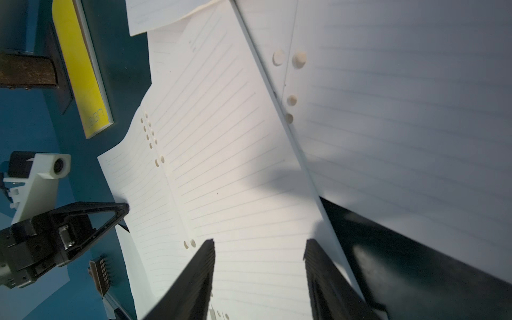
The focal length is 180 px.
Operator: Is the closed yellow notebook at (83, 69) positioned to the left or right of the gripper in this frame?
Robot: Left, judging by the image.
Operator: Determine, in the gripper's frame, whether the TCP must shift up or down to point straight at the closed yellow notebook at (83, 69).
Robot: Go up.
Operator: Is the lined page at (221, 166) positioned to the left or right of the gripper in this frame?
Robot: Left, judging by the image.
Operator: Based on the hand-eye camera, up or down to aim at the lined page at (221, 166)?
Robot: I'd say up.
